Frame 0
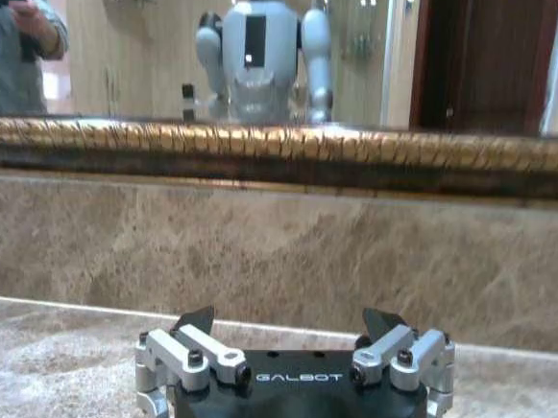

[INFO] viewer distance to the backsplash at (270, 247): 359 mm
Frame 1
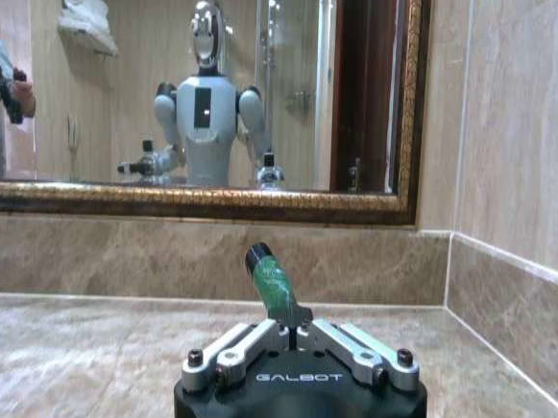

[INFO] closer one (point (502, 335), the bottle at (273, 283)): The bottle at (273, 283)
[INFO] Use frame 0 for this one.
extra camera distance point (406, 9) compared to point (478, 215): 1337 mm
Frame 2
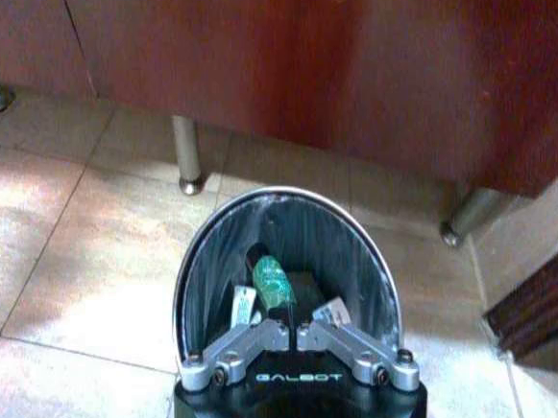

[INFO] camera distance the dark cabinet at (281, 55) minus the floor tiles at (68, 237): -158 mm
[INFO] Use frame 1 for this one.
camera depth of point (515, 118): 503 mm
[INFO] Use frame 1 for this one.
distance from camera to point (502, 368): 487 mm
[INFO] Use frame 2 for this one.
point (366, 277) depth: 358 mm
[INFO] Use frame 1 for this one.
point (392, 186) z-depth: 654 mm
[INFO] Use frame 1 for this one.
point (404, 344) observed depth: 535 mm
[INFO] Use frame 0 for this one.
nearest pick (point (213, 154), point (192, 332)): Point (192, 332)
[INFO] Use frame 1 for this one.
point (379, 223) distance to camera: 654 mm
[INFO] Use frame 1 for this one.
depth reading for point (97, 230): 628 mm
